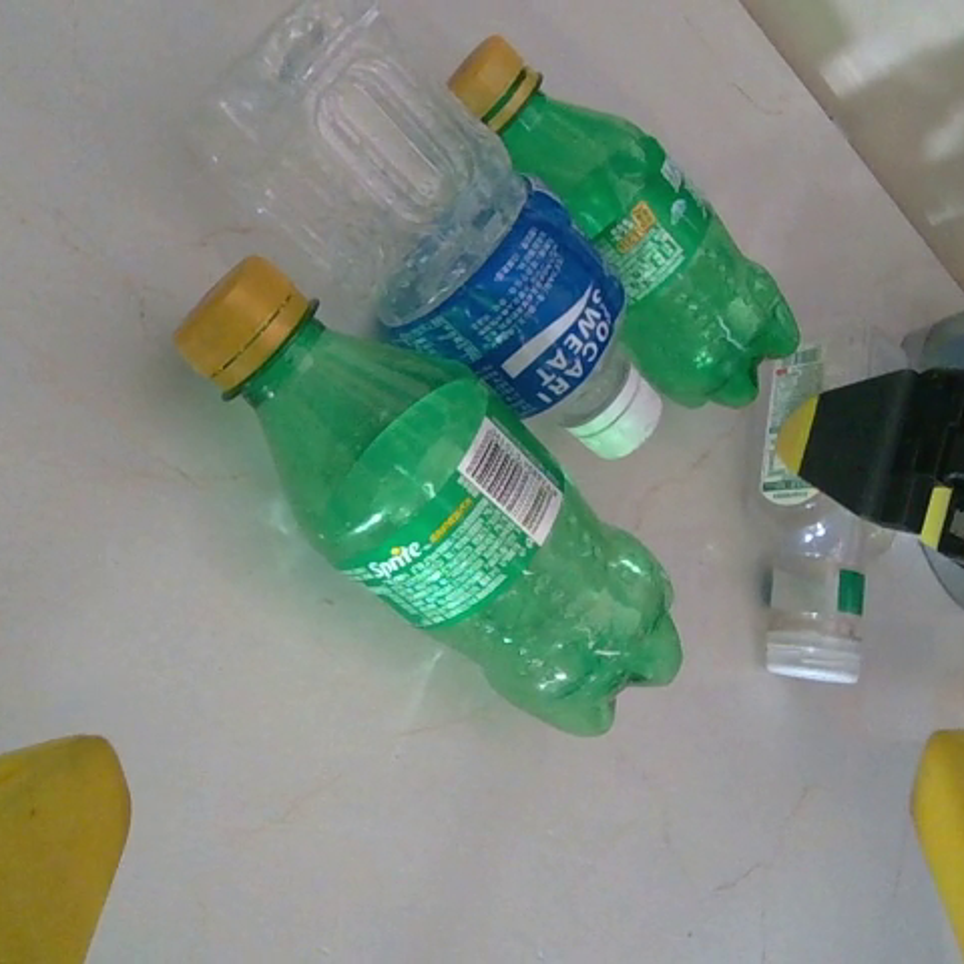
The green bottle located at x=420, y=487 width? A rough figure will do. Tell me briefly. Looks like 57 mm.
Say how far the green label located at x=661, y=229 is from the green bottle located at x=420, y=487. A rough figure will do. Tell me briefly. Estimated: 142 mm.
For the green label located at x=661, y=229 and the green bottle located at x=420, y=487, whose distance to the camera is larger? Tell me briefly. The green label.
